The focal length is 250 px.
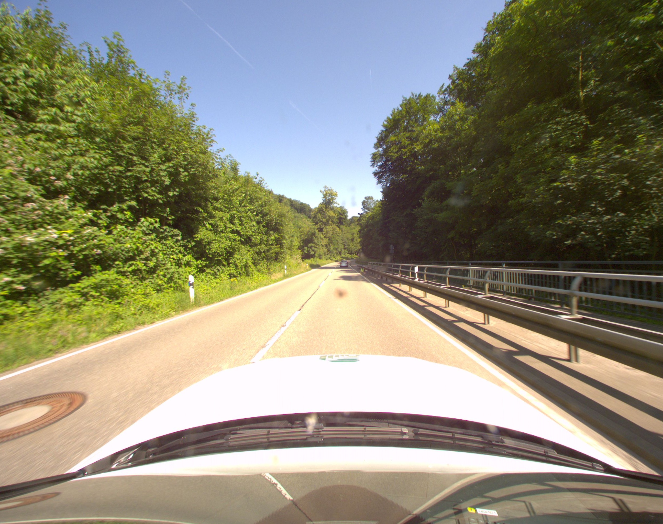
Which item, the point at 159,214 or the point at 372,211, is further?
the point at 372,211

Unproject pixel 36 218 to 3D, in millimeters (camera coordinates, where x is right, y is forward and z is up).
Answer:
(-6935, 5739, 950)

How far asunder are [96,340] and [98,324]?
2.73 ft

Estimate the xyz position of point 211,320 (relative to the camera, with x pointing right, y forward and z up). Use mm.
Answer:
(-3425, 6824, -1617)

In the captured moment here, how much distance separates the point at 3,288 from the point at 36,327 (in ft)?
4.01

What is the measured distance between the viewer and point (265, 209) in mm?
20137

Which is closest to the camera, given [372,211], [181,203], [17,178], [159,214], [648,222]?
[17,178]

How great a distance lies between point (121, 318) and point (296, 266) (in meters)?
29.5

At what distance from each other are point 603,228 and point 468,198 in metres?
10.0

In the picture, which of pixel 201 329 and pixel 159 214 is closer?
pixel 201 329

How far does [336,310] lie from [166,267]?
23.6 ft

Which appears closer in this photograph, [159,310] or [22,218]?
[22,218]

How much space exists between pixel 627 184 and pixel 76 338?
17.4 m

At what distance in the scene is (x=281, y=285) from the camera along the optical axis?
16.3 m

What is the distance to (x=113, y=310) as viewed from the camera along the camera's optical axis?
6.32 metres

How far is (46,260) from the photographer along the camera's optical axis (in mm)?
5537

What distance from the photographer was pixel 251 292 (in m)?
12.6

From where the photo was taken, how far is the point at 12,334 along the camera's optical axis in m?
4.44

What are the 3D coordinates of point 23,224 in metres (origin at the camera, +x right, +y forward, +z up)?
(-6.91, 5.49, 0.78)

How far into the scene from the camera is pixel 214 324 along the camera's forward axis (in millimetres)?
6261

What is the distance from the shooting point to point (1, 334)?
4172mm

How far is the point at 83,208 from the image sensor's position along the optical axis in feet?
24.7

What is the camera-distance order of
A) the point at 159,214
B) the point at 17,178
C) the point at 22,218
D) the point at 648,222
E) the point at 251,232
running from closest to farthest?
the point at 22,218
the point at 17,178
the point at 648,222
the point at 159,214
the point at 251,232
